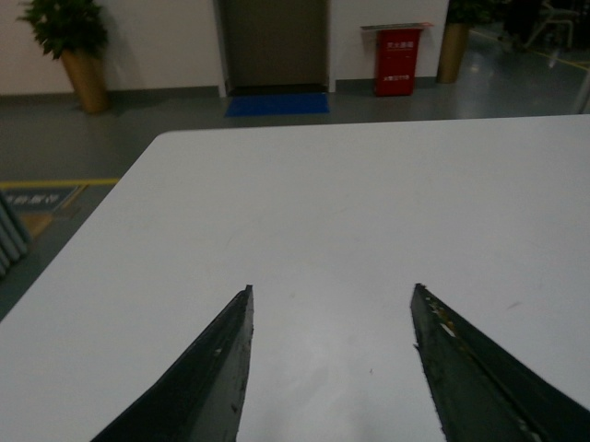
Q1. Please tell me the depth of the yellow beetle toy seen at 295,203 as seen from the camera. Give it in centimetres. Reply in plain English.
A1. This photo doesn't show any yellow beetle toy.

Q2. checking depth order, the surface at 177,382 or the surface at 182,260 nearer the camera? Reply in plain English.
A2. The nearer one is the surface at 177,382.

Q3. In this picture, how far from the camera is the bare white table seen at 350,203 (centimetres)? Reply in plain English.
A3. It's roughly 48.8 cm from the lens.

